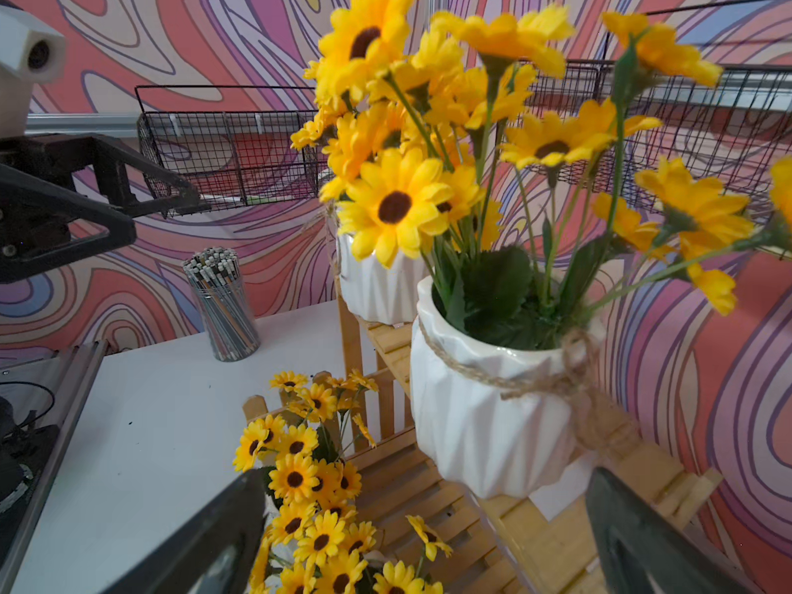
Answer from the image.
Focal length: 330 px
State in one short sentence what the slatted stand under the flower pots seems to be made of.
It seems to be made of wood.
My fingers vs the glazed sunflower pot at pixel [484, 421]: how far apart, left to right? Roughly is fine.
2 centimeters right
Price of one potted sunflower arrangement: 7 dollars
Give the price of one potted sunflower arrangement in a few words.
7 dollars
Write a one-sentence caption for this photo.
Yellow artificial sunflowers in white pots brighten a slatted stand against a swirly pink wall.
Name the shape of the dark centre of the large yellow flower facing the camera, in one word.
Round
